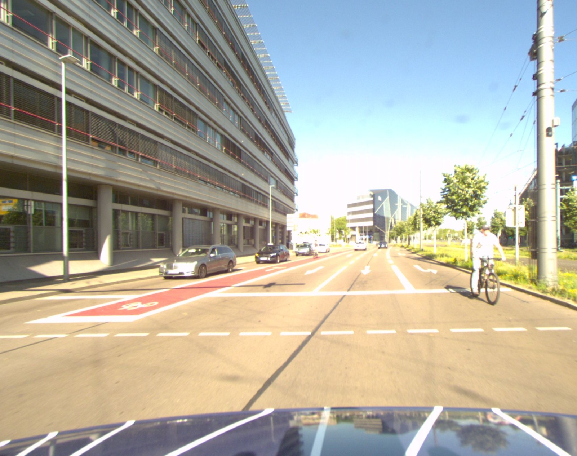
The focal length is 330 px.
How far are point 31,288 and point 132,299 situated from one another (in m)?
4.87

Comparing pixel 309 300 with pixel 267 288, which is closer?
pixel 309 300

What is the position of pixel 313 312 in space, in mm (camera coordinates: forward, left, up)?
(7768, -647, -2024)

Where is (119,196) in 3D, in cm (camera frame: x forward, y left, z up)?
(1895, 887, 164)

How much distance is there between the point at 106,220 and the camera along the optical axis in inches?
669

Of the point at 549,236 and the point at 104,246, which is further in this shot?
the point at 104,246

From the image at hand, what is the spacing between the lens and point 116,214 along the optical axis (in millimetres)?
18680

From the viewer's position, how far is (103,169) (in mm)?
16234

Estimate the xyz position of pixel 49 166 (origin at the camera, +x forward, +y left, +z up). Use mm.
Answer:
(13915, 8941, 2303)

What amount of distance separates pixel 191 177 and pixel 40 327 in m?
17.2

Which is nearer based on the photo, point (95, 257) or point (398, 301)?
point (398, 301)

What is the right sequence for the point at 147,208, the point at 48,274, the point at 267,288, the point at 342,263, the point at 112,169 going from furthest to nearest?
1. the point at 342,263
2. the point at 147,208
3. the point at 112,169
4. the point at 48,274
5. the point at 267,288

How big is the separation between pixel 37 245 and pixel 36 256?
1.89 ft

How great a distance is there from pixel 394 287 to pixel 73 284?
12.2 m

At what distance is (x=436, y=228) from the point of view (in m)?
29.0

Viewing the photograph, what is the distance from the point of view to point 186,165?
22.9m

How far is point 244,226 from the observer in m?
34.7

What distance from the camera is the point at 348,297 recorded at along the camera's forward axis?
31.3 ft

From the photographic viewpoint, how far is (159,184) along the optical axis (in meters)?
20.0

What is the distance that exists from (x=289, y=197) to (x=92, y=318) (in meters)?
50.2

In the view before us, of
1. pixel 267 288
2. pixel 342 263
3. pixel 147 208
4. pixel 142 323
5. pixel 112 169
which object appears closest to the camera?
pixel 142 323

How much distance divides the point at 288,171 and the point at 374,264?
38214 millimetres

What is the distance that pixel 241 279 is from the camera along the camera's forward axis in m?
15.2
